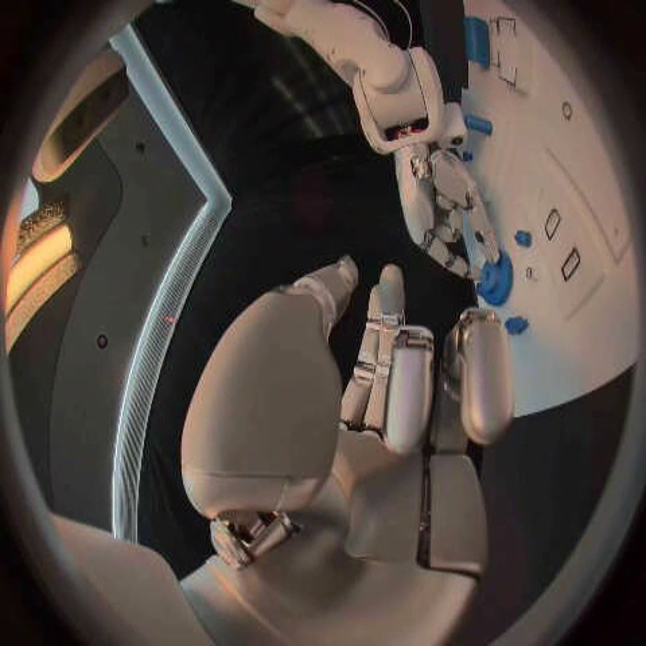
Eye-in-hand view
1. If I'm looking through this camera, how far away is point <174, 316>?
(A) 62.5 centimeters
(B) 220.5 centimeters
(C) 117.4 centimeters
C
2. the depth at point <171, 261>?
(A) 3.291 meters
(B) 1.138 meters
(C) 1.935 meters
B
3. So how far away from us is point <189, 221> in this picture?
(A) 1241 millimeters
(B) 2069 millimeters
A
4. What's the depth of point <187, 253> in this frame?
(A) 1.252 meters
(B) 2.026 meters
A
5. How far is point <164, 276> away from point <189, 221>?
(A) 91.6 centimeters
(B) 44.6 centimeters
B
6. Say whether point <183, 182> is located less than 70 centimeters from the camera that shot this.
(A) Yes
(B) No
B
